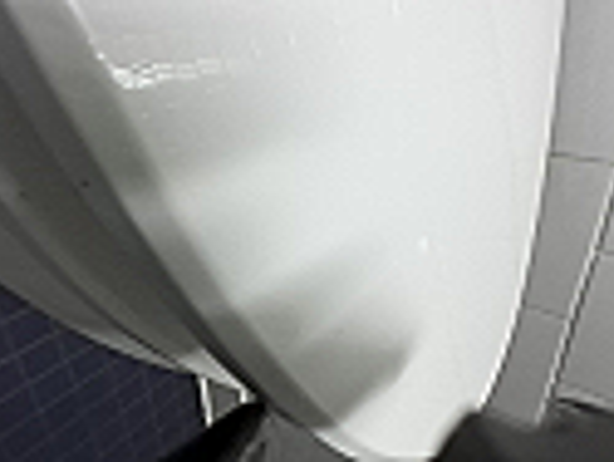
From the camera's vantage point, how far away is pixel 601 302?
16.14 inches

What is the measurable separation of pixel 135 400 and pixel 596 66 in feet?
2.553

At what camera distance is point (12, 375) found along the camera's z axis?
56.5 cm

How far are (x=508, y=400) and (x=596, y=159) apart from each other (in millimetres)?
295

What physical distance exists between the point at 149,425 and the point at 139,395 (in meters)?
0.073

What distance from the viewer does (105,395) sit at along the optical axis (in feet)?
2.267

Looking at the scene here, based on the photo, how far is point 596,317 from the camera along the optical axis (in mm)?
417

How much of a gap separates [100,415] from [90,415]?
17 millimetres

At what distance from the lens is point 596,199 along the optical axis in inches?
15.06

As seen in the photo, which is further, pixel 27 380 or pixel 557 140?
pixel 27 380

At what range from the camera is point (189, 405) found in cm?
86.2

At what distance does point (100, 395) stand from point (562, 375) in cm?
64.0

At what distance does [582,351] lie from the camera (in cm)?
43.7

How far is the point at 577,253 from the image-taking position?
40.6 centimetres

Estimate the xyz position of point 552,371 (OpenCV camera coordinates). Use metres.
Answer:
(0.266, 0.152, 0.462)

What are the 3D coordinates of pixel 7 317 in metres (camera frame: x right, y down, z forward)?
(-0.365, 0.105, 0.546)

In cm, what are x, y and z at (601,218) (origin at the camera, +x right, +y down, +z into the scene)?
(26.5, -1.1, 38.6)

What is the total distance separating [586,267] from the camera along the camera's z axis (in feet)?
1.336

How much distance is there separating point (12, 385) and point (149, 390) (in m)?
0.239
